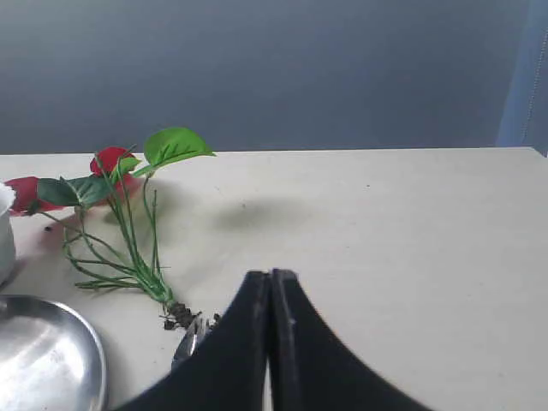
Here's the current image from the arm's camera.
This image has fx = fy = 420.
(1) From the camera, how far is the flower located at (120, 206)?
A) 99.0 cm
B) 48.8 cm
Solution: B) 48.8 cm
(2) How far away from the viewer does the spot at pixel (479, 288) sit?
A) 158.9 cm
B) 79.4 cm
C) 39.7 cm
Solution: C) 39.7 cm
(3) How far off is the spot at pixel (302, 260) from whoever took this picture?
A) 86.1 cm
B) 44.4 cm
Solution: B) 44.4 cm
